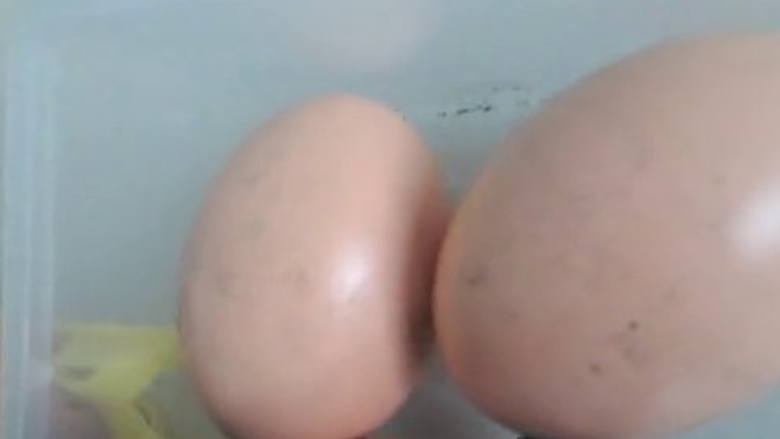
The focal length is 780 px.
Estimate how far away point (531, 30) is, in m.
0.137
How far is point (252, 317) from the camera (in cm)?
9.5
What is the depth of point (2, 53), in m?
0.213
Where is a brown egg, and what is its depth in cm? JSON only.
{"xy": [658, 248], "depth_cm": 7.4}
